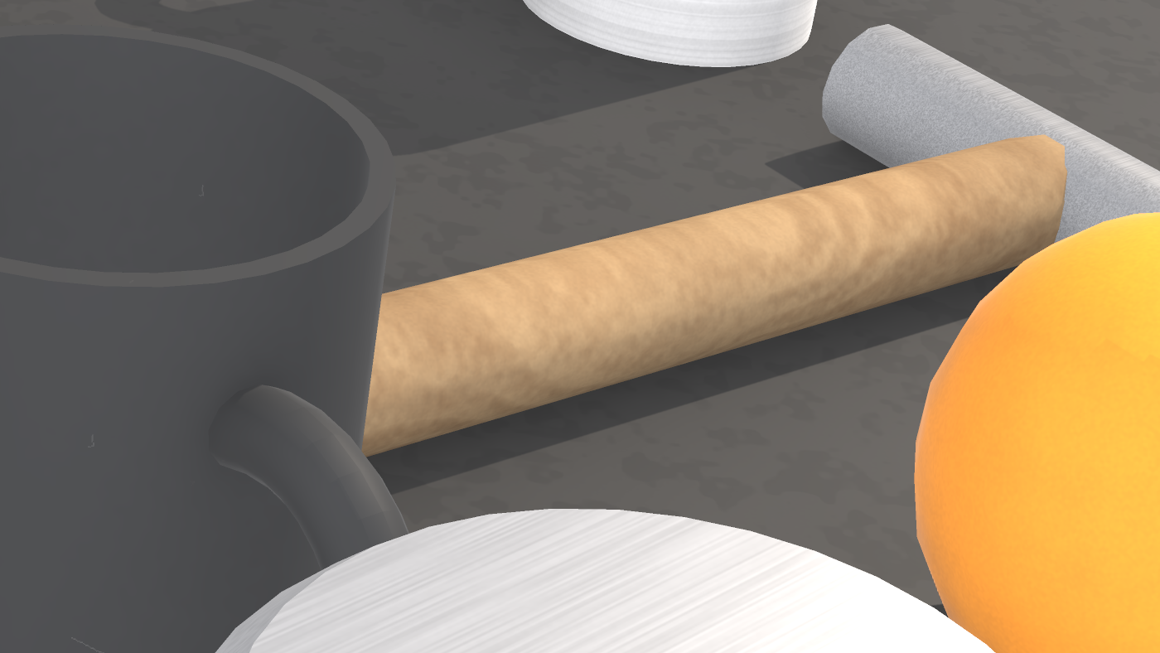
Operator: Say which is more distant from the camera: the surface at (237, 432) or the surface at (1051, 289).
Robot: surface at (1051, 289)
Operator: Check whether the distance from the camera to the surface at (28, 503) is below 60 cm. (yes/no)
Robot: yes
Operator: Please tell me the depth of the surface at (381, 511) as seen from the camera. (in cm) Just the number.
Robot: 26.8
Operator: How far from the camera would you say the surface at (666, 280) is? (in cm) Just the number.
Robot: 45.2
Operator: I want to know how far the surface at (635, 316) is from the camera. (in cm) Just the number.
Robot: 44.6
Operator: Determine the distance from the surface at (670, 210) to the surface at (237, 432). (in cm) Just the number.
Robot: 25.8
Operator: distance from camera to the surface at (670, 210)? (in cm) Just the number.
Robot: 52.7
